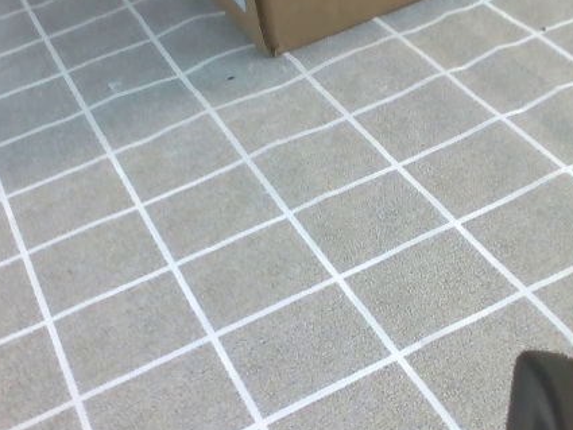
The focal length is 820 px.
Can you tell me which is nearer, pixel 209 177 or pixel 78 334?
pixel 78 334

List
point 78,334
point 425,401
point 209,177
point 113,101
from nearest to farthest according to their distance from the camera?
point 425,401
point 78,334
point 209,177
point 113,101

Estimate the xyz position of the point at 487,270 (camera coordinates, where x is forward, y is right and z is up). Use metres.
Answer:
(0.278, 0.068, -0.019)

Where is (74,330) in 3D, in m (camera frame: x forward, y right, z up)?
(0.284, -0.074, -0.041)

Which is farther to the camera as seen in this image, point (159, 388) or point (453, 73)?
point (453, 73)

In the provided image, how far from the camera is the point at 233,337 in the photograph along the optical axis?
0.27 m

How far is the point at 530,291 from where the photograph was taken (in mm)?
269

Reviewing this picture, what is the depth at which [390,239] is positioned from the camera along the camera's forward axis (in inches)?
11.61

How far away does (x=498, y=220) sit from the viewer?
0.29 meters

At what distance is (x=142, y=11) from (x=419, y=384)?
0.28 m

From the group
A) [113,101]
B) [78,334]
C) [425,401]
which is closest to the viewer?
[425,401]

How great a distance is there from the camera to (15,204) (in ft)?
1.11

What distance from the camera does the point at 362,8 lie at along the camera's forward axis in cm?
40.2

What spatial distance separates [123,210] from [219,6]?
0.499 ft

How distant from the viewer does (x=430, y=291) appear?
27.4 centimetres

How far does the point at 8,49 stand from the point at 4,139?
0.263ft

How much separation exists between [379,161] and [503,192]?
1.97 inches

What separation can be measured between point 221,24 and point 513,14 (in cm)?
14.1

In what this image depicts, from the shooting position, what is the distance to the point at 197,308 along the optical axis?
284 mm

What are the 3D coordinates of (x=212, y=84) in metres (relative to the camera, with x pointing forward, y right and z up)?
(0.382, -0.034, 0.061)

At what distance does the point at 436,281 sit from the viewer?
27.7 cm

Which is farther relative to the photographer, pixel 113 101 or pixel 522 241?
pixel 113 101

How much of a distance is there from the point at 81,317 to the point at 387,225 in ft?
0.38
